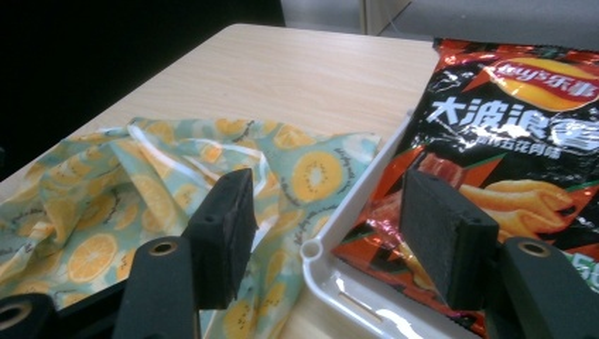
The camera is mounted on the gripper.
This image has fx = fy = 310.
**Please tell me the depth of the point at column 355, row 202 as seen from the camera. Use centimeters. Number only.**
23.8

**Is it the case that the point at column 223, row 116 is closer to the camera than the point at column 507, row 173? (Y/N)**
N

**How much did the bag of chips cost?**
I can't tell the price of the chips from this photo.

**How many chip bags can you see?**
There is one chip bag.

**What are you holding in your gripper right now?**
Nothing, the gripper is open.

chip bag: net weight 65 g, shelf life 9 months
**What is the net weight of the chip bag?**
65 g

